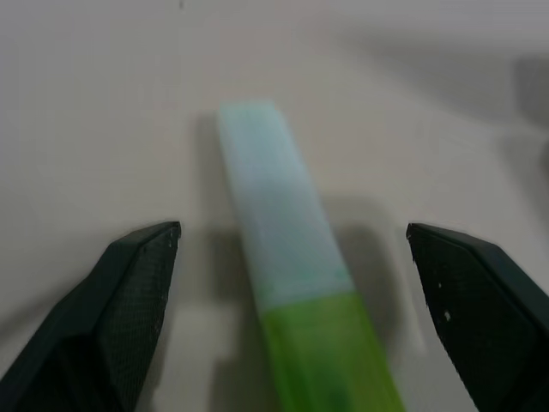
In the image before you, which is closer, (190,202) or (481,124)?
(190,202)

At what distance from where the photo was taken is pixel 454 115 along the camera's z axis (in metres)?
0.152

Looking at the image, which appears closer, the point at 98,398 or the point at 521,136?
the point at 98,398

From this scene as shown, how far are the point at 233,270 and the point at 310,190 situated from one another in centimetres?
3.3

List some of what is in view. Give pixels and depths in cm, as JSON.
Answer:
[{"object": "highlighter", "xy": [292, 291], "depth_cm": 8.4}]

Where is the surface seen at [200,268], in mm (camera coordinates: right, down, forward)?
(-22, 18, 101)

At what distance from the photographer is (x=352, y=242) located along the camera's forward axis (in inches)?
4.29

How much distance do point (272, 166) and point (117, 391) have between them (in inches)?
2.76

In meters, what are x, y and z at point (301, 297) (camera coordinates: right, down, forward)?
(0.007, 0.022, 0.083)

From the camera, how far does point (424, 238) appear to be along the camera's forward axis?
0.091 metres

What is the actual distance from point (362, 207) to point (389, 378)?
5.5cm

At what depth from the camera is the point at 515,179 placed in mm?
133

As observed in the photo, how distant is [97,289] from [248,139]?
0.218ft

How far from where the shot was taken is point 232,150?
11.2 centimetres

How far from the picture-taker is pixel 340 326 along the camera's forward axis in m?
0.080

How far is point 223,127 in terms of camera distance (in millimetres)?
119

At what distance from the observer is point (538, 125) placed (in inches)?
6.05

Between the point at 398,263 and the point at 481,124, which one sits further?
the point at 481,124
